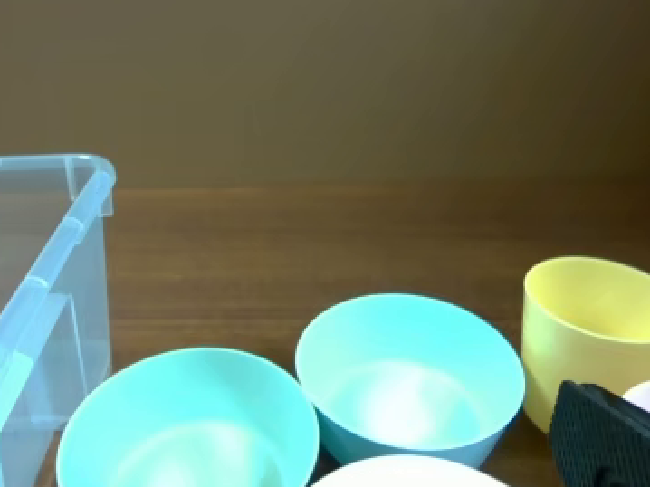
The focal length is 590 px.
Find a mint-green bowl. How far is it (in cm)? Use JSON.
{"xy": [189, 448], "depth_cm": 31.6}
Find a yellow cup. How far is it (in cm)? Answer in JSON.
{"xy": [607, 315], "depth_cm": 33.8}
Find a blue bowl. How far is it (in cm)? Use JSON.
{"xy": [410, 373], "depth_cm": 36.6}
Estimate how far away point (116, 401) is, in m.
0.300
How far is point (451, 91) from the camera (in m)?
0.610
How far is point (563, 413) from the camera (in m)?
0.093
